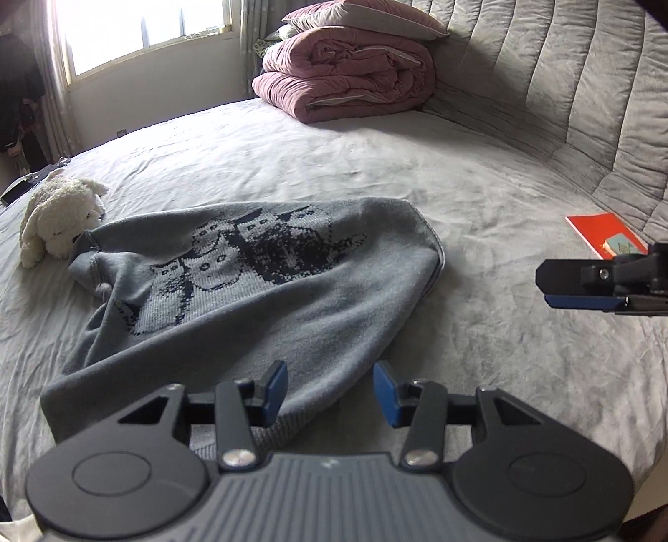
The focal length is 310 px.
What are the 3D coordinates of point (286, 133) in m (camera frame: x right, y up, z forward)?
(-0.110, 0.413, 0.726)

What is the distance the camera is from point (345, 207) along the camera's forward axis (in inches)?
14.73

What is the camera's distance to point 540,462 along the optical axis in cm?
5.1

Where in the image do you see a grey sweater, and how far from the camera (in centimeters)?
(251, 300), 27.3 centimeters

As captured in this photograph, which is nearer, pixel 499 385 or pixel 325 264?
pixel 499 385

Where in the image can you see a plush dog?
[56, 217]

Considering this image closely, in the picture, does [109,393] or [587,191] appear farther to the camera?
[587,191]

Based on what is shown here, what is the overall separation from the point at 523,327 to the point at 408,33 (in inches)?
38.75

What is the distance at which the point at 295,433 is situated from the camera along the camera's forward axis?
20.6cm

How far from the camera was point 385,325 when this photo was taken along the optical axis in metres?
0.252

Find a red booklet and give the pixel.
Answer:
(601, 236)

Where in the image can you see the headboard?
[585, 84]

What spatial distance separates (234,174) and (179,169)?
171mm

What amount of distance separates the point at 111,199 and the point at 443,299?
677 mm

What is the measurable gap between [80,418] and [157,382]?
9.1cm

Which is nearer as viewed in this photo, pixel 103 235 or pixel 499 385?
pixel 499 385

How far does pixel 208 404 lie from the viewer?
0.286ft

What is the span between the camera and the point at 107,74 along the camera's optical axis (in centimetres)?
144.5

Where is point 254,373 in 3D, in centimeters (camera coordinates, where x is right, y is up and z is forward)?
(-6.0, -6.4, 24.2)

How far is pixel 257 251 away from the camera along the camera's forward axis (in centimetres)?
34.3

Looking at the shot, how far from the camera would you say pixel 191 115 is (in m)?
1.143
